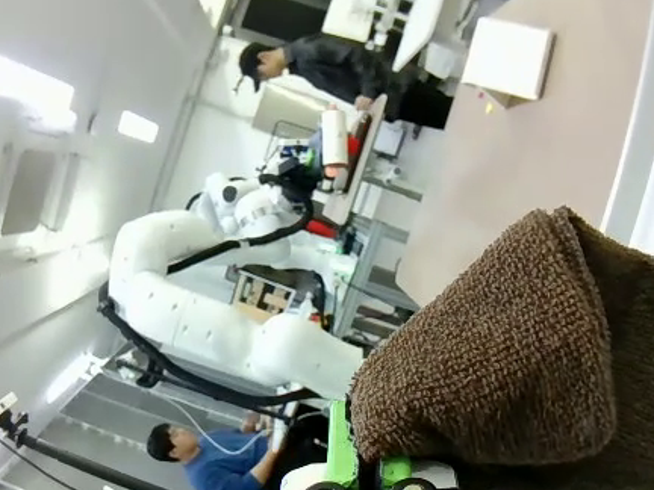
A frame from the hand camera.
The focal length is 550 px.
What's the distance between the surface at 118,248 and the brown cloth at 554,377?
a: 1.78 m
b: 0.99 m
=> b
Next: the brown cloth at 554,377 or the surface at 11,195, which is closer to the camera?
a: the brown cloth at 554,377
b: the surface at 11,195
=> a
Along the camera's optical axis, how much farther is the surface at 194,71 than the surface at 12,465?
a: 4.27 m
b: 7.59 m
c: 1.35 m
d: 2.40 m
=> d
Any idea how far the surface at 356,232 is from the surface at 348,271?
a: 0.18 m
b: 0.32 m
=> b
